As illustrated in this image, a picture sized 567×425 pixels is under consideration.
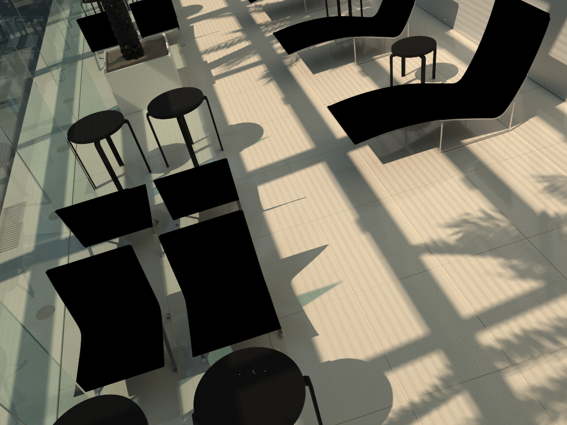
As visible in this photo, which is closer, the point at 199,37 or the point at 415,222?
the point at 415,222

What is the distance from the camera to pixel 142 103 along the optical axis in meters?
7.91

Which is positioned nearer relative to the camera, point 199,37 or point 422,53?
point 422,53

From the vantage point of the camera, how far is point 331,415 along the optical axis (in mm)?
3361

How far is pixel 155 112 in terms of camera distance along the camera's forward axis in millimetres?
5965

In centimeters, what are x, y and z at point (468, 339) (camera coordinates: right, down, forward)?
(143, 97, 367)

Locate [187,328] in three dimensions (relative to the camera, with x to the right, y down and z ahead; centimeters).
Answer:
(-86, 103, 427)

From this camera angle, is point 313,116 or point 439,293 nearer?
point 439,293

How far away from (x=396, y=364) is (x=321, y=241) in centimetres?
160

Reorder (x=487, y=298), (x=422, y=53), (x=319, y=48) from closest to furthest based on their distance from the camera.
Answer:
1. (x=487, y=298)
2. (x=422, y=53)
3. (x=319, y=48)

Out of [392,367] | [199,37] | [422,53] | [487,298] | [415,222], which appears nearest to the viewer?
[392,367]

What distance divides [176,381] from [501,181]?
372 centimetres

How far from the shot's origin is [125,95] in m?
7.78

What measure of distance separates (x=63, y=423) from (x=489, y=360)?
2972 mm

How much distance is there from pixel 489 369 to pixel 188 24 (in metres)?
9.32

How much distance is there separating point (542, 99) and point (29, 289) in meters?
5.94

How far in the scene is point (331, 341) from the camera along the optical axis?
3889 mm

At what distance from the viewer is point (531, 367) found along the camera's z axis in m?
3.39

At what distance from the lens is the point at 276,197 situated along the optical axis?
5.56m

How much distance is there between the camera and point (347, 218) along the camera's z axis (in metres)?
5.07

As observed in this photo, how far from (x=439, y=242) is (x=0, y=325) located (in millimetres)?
3588

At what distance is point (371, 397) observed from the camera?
3.42 metres

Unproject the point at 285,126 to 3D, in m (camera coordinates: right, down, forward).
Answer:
(0.02, -1.11, 6.76)
